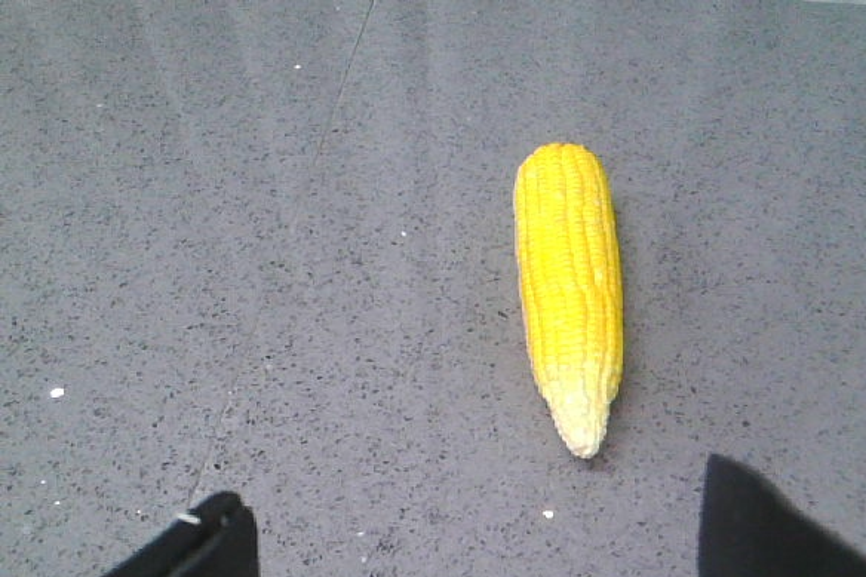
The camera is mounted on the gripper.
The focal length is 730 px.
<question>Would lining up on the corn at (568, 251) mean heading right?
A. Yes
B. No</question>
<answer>A.</answer>
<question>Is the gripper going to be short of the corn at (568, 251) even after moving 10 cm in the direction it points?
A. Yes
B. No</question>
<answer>A.</answer>
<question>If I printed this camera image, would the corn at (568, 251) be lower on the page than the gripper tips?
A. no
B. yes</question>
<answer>A.</answer>
